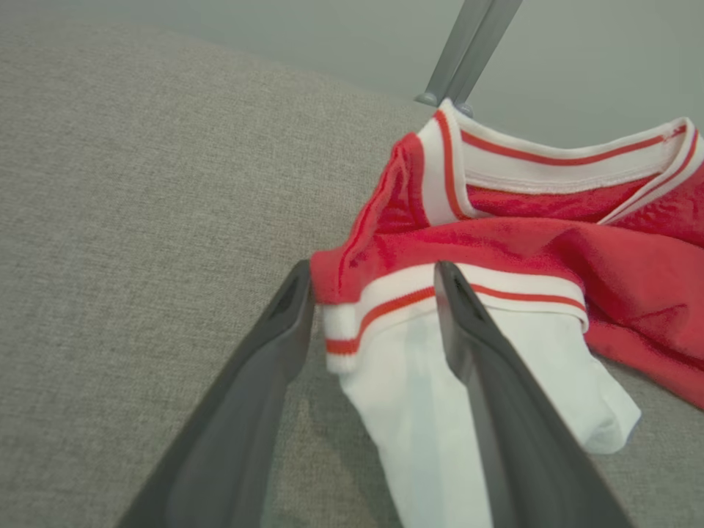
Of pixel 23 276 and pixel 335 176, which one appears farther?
pixel 335 176

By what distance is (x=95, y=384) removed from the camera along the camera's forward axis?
0.410 ft

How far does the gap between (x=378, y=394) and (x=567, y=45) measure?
0.634 m

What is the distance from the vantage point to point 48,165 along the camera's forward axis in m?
0.168

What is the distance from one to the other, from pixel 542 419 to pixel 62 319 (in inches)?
6.21

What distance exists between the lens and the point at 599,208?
16.4 cm

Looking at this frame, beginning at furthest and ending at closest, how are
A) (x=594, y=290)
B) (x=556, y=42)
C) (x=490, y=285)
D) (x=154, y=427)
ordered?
(x=556, y=42) → (x=594, y=290) → (x=490, y=285) → (x=154, y=427)

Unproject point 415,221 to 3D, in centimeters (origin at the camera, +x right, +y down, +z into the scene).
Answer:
(2.5, -1.7, 14.0)

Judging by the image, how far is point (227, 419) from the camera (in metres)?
0.065

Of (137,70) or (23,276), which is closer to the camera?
(23,276)

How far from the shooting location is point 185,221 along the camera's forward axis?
168 millimetres

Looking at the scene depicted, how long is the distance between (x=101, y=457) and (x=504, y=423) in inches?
4.86

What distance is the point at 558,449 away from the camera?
58mm

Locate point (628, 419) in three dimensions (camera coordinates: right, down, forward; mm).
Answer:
(123, 70, 154)

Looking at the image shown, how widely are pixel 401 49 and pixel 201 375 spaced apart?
566mm

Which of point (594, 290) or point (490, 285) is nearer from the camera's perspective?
point (490, 285)

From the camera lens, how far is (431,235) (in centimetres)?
14.2

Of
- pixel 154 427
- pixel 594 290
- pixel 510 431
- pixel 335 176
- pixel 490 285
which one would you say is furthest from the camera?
pixel 335 176

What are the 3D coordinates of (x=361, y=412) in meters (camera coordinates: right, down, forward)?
(0.003, 0.048, 0.117)

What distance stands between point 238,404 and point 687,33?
0.761 metres

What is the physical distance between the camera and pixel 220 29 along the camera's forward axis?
53.0 cm

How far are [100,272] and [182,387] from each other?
6.0 centimetres

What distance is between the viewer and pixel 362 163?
0.224 metres
